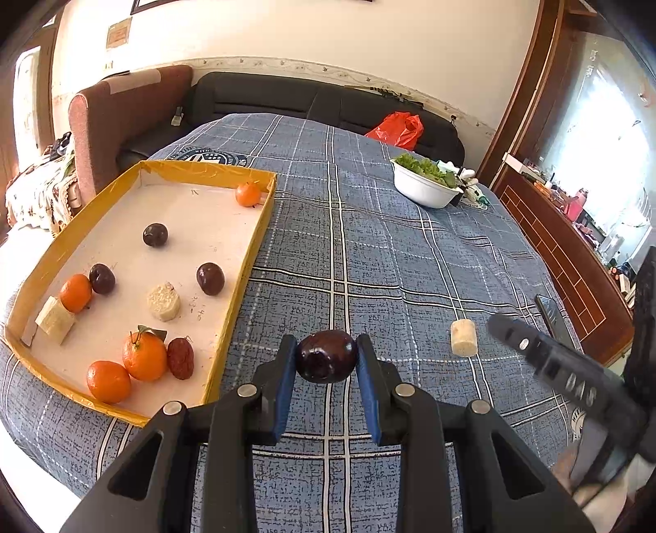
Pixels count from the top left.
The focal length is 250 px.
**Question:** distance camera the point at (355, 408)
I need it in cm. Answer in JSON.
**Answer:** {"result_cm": 17.7}

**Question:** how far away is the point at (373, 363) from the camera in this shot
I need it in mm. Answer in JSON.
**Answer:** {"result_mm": 98}

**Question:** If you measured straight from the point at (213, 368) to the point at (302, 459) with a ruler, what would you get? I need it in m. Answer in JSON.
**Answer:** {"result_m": 0.086}

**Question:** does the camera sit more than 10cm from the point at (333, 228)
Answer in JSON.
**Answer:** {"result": true}

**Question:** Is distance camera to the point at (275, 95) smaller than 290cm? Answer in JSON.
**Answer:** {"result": true}

